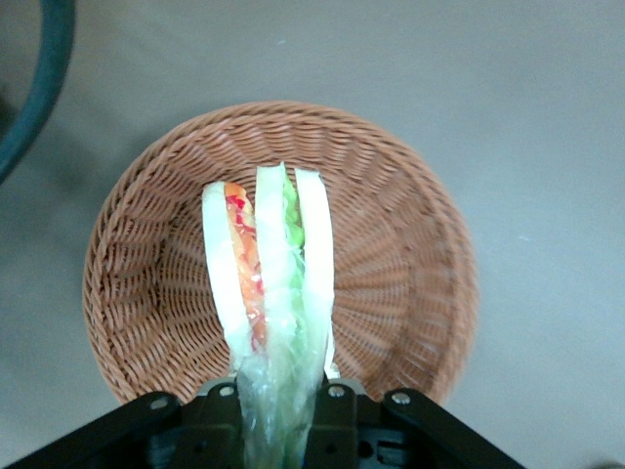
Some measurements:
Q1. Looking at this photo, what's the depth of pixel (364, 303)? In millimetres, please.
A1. 319 millimetres

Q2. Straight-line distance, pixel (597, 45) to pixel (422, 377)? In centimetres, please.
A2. 31.0 centimetres

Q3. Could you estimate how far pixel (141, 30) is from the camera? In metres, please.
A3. 0.309 metres

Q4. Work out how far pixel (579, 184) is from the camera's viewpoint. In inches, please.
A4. 12.9 inches

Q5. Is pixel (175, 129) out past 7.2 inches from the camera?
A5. yes

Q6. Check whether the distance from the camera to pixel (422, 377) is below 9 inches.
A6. no

